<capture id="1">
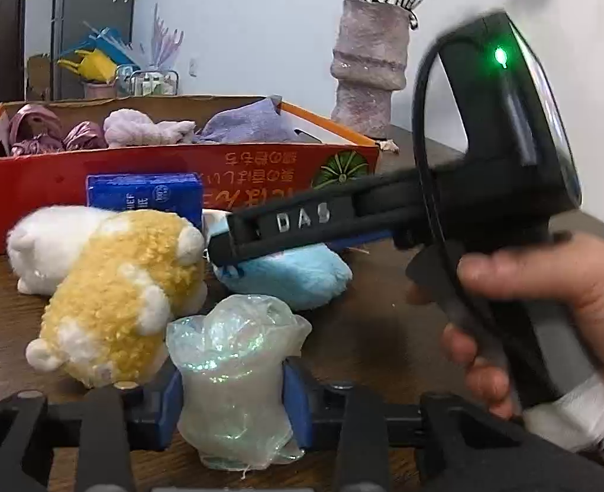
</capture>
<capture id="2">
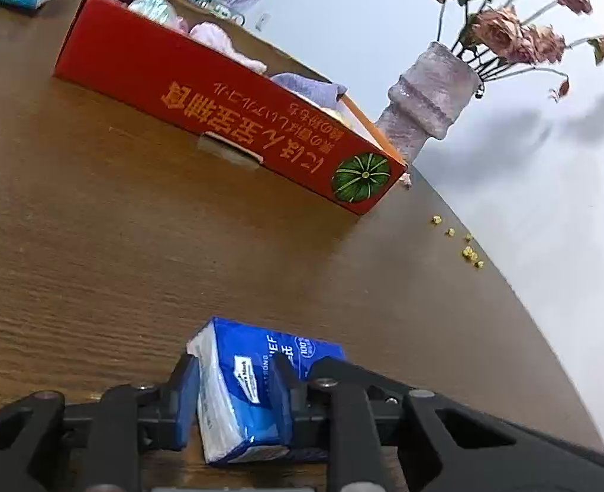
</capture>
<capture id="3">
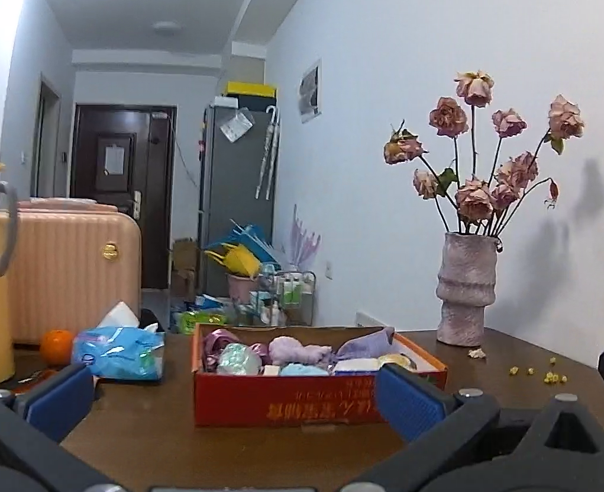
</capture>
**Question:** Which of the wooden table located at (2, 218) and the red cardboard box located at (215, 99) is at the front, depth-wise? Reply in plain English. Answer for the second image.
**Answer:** Out of the wooden table located at (2, 218) and the red cardboard box located at (215, 99), closest to the camera is the wooden table.

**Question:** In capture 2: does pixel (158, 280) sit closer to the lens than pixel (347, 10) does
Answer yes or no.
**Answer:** yes

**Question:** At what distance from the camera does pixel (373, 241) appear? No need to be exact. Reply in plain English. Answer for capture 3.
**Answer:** The depth at pixel (373, 241) is 1.83 m.

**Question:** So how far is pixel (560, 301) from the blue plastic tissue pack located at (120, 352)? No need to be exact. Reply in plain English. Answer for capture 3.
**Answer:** The segment joining pixel (560, 301) and the blue plastic tissue pack located at (120, 352) has a length of 0.91 m.

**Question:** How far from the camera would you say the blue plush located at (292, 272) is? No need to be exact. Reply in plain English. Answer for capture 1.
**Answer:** The blue plush located at (292, 272) has a depth from the camera of 0.24 m.

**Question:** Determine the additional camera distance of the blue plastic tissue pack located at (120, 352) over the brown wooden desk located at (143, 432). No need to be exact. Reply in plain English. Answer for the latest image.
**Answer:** Along the optical axis, the blue plastic tissue pack located at (120, 352) is offset behind the brown wooden desk located at (143, 432) by 0.13 m.

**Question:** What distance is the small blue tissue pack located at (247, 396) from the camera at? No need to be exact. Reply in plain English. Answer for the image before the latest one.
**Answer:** The estimated depth of the small blue tissue pack located at (247, 396) from the camera is 0.14 m.

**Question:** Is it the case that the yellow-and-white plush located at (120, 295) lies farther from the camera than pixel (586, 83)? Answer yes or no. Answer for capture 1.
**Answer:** no

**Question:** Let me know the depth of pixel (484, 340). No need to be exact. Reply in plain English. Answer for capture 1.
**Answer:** Looking through the camera, pixel (484, 340) is about 0.16 m away.

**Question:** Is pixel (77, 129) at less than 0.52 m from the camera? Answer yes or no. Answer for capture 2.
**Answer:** yes

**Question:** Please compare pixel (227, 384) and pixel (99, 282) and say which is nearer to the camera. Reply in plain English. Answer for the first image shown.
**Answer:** Between pixel (227, 384) and pixel (99, 282), the lens is nearest to pixel (227, 384).

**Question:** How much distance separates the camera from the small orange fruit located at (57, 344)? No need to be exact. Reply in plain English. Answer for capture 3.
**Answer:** From the lens, the small orange fruit located at (57, 344) is about 0.58 m away.

